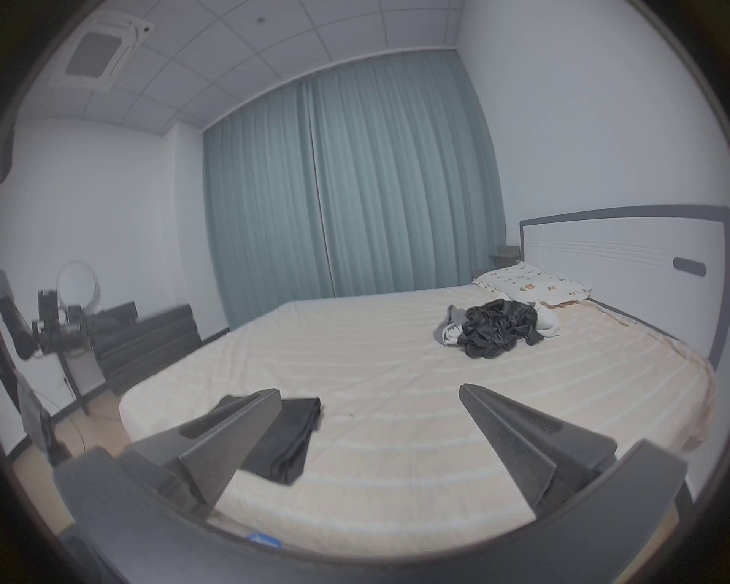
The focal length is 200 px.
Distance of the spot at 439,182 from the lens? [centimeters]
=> Roughly 153.9 centimeters.
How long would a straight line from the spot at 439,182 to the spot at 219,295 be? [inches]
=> roughly 113.5 inches
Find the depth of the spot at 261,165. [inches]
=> It's about 70.1 inches away.
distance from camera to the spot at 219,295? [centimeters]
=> That's 226.4 centimeters.
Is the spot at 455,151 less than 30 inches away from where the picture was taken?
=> No.
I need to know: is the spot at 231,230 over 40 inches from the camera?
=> Yes.
